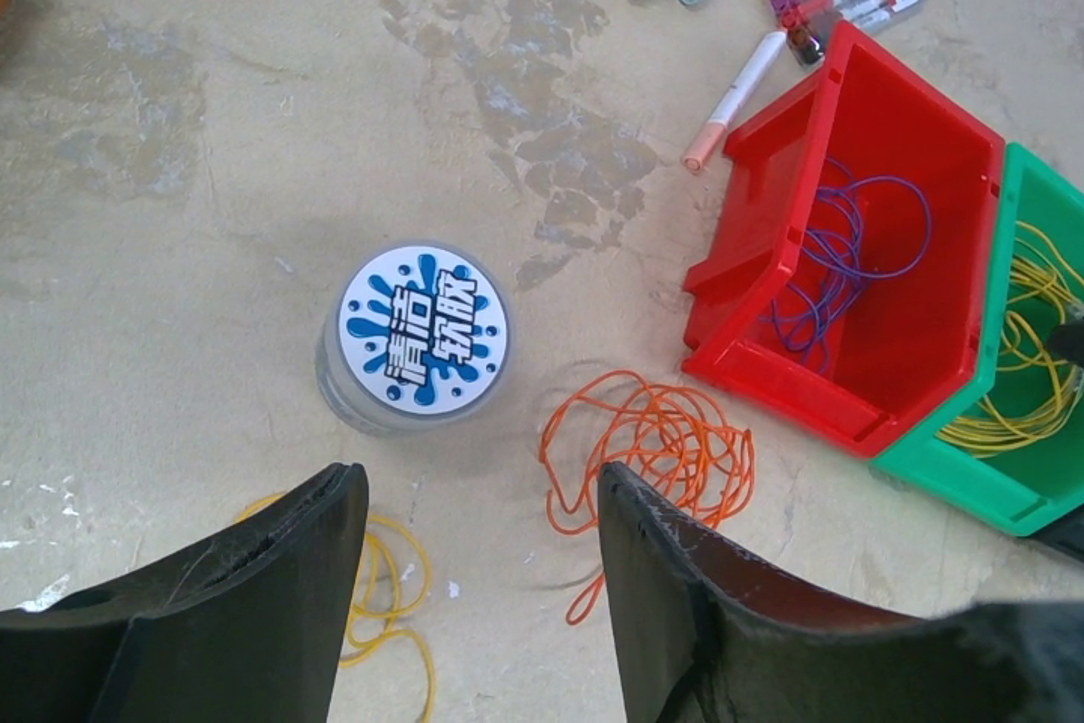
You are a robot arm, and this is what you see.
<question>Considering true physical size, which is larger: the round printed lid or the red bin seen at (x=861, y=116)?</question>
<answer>the red bin</answer>
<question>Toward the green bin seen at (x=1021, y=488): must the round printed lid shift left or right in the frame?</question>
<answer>right</answer>
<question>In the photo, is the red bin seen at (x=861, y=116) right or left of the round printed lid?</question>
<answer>right</answer>
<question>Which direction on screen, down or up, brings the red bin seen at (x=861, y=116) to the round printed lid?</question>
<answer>down</answer>
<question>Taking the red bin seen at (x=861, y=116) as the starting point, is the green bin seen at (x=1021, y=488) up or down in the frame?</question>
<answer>down</answer>
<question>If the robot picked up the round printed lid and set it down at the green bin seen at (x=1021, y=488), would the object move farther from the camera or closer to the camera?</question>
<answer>farther</answer>
